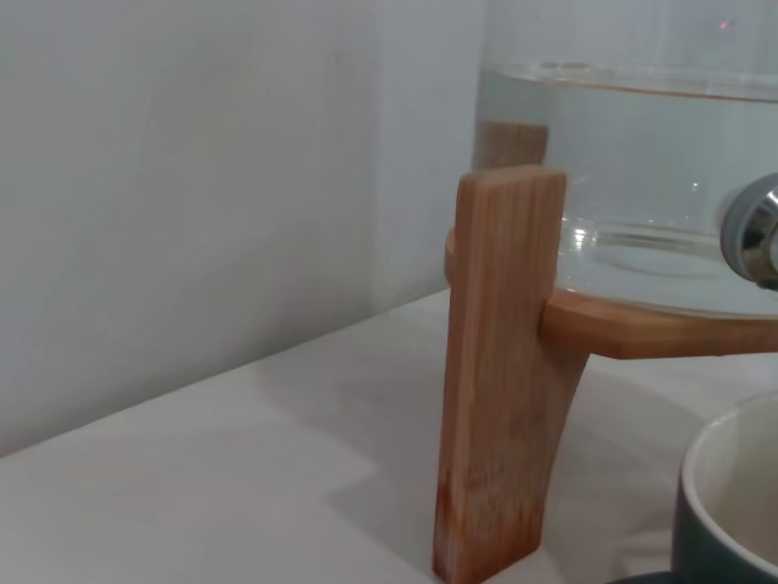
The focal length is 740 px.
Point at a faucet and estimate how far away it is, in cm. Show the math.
Position in the image: (756, 232)
Edges: (748, 185), (748, 280)
Span in pixels = 280 - 185 = 95 px
True span ≈ 2.7 cm
Depth = focal length × true span / span in pixels = 740 × 2.7 / 95 = 21.0 cm
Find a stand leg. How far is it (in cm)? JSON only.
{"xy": [491, 366], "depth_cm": 23.1}
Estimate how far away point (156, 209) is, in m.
0.360
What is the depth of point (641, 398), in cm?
39.7
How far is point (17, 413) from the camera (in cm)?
33.8
